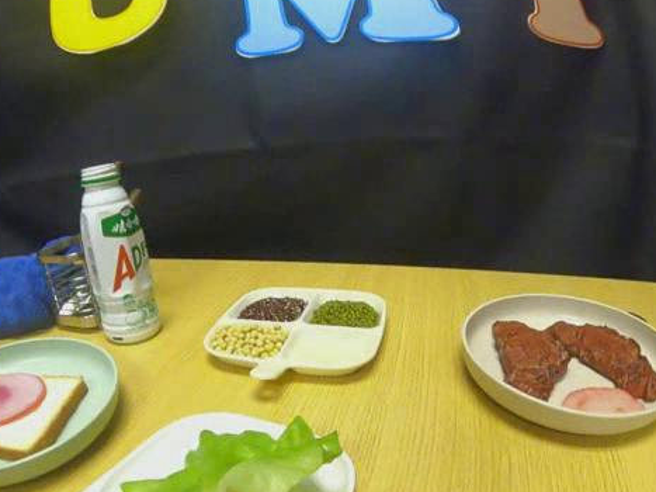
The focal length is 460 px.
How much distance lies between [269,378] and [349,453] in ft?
0.394

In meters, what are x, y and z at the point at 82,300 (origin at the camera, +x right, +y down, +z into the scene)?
(-0.283, 0.066, 0.476)

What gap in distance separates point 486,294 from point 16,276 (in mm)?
613

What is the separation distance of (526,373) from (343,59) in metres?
0.573

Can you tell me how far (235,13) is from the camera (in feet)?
2.232

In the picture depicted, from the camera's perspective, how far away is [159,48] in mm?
719

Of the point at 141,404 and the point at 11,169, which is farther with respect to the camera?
the point at 11,169

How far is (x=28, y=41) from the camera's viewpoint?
0.740 meters

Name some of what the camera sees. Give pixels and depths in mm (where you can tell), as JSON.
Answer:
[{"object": "green cap", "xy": [101, 175], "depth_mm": 407}, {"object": "light green leafy greens", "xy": [235, 474]}, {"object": "blue cloth", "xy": [2, 300], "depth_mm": 460}, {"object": "white square tray", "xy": [134, 474]}, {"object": "white divided dish", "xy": [306, 352], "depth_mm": 395}, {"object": "beige round bowl", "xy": [569, 411], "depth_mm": 257}]

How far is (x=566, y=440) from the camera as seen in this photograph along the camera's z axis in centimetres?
26.7

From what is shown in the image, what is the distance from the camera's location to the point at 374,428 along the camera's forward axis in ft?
0.981

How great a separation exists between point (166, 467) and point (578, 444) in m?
0.285

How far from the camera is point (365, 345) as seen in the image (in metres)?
0.402

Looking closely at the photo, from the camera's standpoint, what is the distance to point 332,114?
708 millimetres

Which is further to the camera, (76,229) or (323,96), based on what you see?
(76,229)

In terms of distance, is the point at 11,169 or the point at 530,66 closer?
the point at 530,66

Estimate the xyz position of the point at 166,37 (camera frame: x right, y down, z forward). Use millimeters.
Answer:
(-254, -441, 711)

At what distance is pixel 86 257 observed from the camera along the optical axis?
1.393ft
